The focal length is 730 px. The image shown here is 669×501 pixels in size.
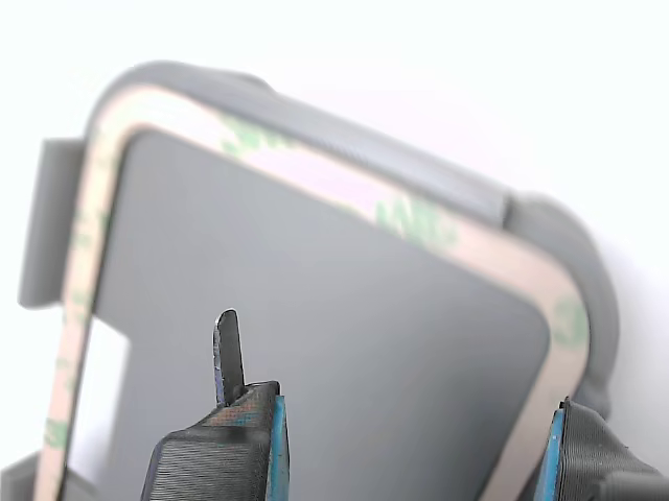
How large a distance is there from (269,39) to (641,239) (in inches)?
6.08

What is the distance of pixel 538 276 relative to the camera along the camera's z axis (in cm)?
19.3

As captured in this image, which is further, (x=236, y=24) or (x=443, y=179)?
(x=236, y=24)

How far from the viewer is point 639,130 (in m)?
0.227

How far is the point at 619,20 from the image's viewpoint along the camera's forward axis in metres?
0.220

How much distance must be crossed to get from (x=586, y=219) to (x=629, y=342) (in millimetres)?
47

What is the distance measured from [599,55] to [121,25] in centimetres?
19.2

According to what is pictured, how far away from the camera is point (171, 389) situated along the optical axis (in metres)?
0.243

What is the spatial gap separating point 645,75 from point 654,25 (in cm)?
2.0

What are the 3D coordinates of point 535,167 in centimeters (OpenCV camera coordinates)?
(6.5, -3.5, 24.0)

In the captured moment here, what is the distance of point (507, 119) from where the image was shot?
0.240m

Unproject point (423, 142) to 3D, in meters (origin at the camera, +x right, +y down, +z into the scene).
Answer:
(0.027, -0.044, 0.250)

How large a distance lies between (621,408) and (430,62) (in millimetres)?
144

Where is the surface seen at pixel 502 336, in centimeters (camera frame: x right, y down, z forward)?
(4.5, 2.0, 20.3)

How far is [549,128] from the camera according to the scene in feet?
0.775

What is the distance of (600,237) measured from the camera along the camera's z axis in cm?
23.8

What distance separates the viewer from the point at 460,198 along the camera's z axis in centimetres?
18.7

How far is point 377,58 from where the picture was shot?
0.248 m

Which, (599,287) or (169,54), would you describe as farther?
(169,54)

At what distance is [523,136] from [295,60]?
0.087 meters

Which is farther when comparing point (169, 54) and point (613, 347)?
point (169, 54)
